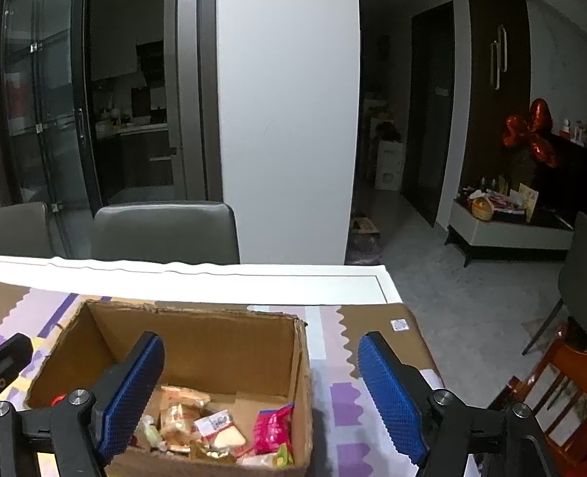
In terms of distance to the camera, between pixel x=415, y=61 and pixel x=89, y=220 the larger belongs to pixel x=415, y=61.
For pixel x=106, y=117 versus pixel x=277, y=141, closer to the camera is pixel x=277, y=141.
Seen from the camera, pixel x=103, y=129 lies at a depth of 2.92 meters.
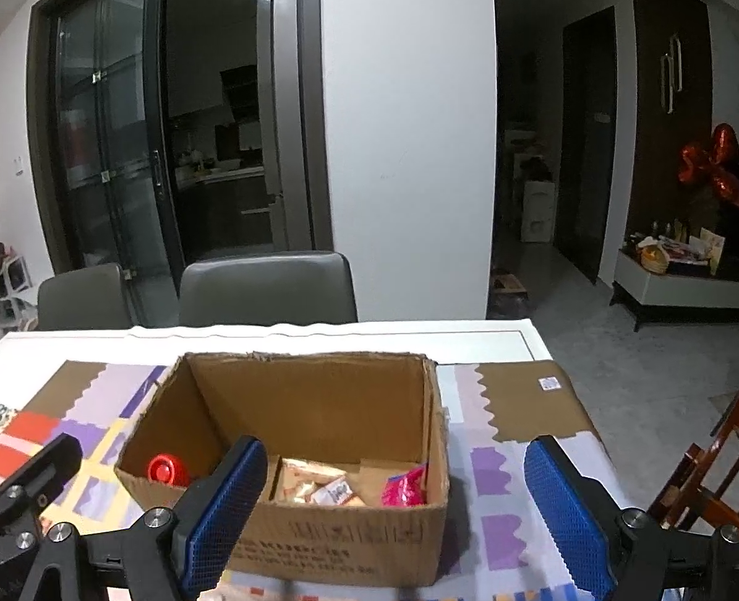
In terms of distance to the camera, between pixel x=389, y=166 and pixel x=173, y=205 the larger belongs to pixel x=173, y=205.
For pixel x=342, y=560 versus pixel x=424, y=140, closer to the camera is pixel x=342, y=560.
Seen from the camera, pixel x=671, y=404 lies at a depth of 1.32 meters.
